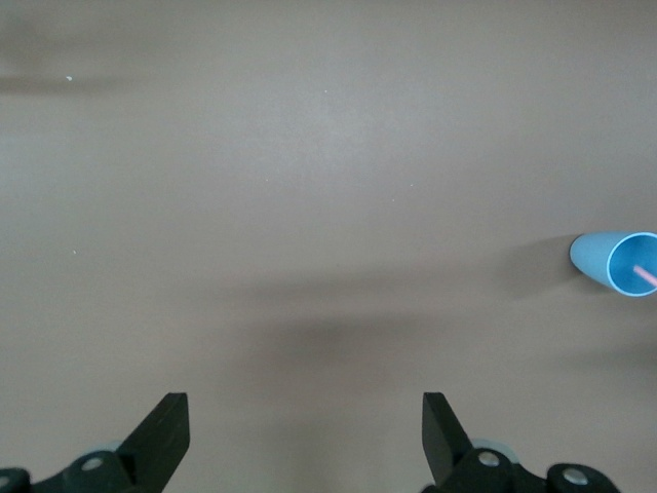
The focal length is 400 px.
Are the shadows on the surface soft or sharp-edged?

Soft and blurry

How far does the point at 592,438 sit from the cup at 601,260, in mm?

around 330 millimetres

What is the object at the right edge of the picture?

It is a blue cup lying on its side with a pink stick-like item in it.

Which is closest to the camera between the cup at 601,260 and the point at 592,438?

the cup at 601,260

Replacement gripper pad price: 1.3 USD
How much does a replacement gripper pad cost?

1.3 USD

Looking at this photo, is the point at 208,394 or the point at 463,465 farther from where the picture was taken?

the point at 208,394

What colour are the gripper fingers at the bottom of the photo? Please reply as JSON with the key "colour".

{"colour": "black"}

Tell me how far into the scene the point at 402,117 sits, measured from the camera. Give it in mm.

around 546 millimetres

